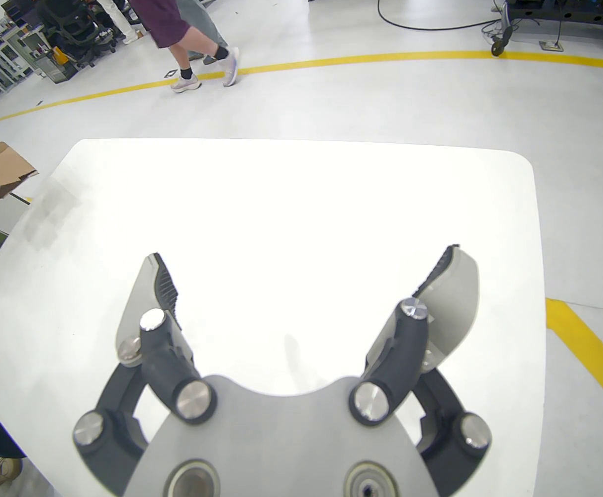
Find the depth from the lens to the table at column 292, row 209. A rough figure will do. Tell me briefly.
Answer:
Estimated at 346 mm.
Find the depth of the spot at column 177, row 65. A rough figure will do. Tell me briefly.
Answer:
Estimated at 1976 mm.
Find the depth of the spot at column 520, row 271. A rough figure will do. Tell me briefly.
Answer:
Estimated at 247 mm.
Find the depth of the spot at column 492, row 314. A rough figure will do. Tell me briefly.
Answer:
Estimated at 239 mm.
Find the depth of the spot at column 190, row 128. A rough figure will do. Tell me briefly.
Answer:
Estimated at 1534 mm.
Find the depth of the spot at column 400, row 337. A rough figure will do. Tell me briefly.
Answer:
Estimated at 74 mm.
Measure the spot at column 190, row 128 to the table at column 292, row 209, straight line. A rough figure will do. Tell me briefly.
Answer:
~1609 mm
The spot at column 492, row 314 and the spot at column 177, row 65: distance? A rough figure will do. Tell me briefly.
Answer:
Roughly 2821 mm.
